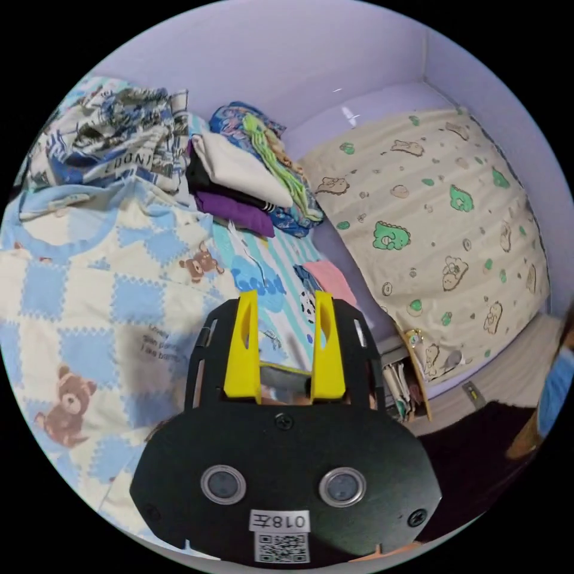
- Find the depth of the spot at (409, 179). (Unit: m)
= 0.864
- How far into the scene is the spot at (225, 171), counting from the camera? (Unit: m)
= 0.398
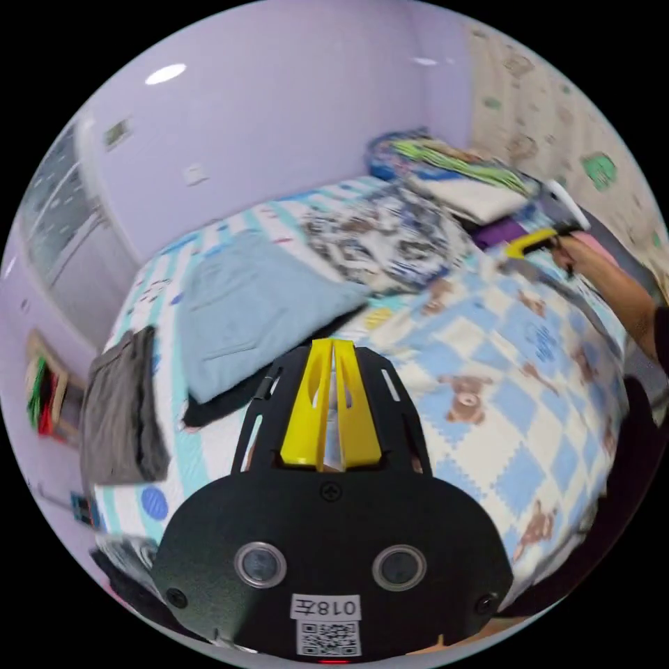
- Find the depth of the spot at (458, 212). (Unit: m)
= 0.488
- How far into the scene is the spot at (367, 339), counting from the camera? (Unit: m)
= 0.354
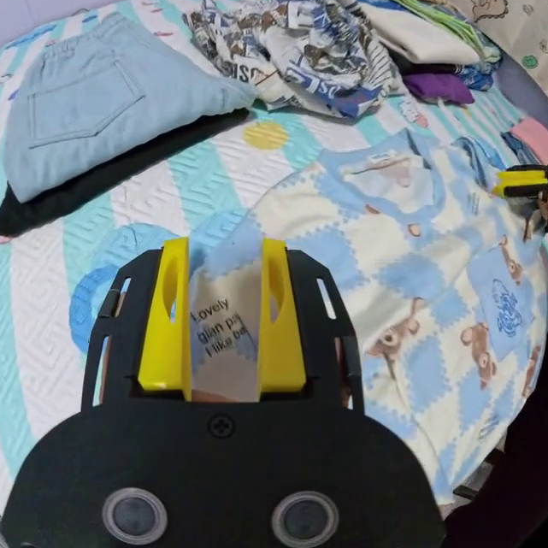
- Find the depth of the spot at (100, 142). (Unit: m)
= 0.202
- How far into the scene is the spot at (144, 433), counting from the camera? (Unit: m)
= 0.045
